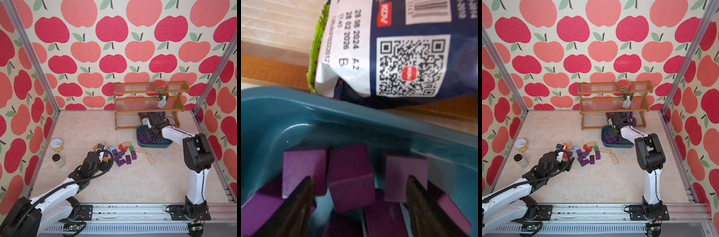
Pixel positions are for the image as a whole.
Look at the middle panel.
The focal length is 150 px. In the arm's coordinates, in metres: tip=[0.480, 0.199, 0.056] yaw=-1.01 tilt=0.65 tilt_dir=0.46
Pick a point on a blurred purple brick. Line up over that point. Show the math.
Blurred purple brick: at (351, 174)
Going straight down, the gripper lands at: (358, 184)
Offset right in the picture ≈ -0.005 m
Offset up in the picture ≈ 0.008 m
Picture right, in the arm's axes = (cos(yaw), sin(yaw)) = (cos(-1.01), sin(-1.01)) = (0.532, -0.847)
Picture up, in the arm's axes = (-sin(yaw), cos(yaw)) = (0.847, 0.532)
Move = offset right × picture right + offset up × picture up = -0.005 × (0.532, -0.847) + 0.008 × (0.847, 0.532) = (0.004, 0.008) m
New position = tip + move = (0.480, 0.199) + (0.004, 0.008) = (0.484, 0.207) m
Distance to move = √(0.004² + 0.008²) = 0.009 m
Lined up before moving (within 0.02 m)? 0.009 < 0.02, so yes
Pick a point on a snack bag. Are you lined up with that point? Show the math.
Snack bag: at (419, 42)
Going straight down, the gripper lands at: (358, 184)
Offset right in the picture ≈ 0.025 m
Offset up in the picture ≈ 0.070 m
Picture right, in the arm's axes = (cos(yaw), sin(yaw)) = (cos(-1.01), sin(-1.01)) = (0.532, -0.847)
Picture up, in the arm's axes = (-sin(yaw), cos(yaw)) = (0.847, 0.532)
Move = offset right × picture right + offset up × picture up = 0.025 × (0.532, -0.847) + 0.070 × (0.847, 0.532) = (0.073, 0.016) m
New position = tip + move = (0.480, 0.199) + (0.073, 0.016) = (0.553, 0.215) m
Distance to move = √(0.073² + 0.016²) = 0.075 m
Lined up (within 0.02 m)? 0.075 ≥ 0.02, so no
